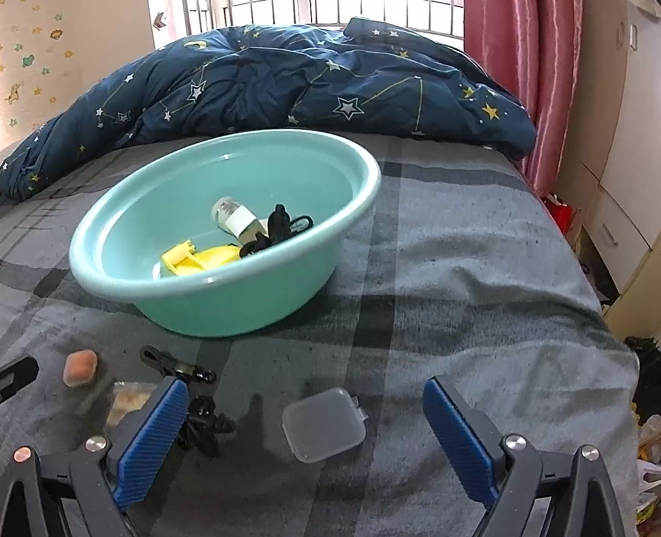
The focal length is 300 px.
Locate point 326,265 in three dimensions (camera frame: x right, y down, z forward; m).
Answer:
(-0.003, -0.002, 0.219)

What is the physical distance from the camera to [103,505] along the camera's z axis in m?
0.035

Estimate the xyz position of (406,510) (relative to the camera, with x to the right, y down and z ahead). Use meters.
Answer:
(0.046, 0.133, 0.125)

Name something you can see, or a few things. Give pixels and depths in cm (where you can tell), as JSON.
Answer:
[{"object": "snack packet", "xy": [128, 400], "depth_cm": 16.4}, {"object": "orange earplug case", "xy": [79, 366], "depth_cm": 18.1}, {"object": "black clip", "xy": [204, 420], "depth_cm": 16.2}, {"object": "clear square box", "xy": [324, 424]}, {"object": "teal basin", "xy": [81, 266], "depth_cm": 15.2}]

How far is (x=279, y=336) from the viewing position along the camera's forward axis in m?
0.221

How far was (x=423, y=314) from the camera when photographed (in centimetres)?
23.2

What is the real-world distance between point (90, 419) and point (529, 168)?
1.241m

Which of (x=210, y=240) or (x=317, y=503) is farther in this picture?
(x=210, y=240)

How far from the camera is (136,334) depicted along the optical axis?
0.223m

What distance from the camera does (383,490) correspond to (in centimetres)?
13.5

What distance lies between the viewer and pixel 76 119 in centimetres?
53.1

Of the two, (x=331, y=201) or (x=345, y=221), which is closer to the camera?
(x=345, y=221)

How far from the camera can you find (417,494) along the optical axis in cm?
13.1

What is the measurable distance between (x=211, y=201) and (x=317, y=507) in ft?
1.081

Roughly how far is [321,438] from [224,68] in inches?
26.89

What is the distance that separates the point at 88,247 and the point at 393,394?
0.848ft

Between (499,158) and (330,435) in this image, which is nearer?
(330,435)

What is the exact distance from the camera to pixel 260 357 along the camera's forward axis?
208mm
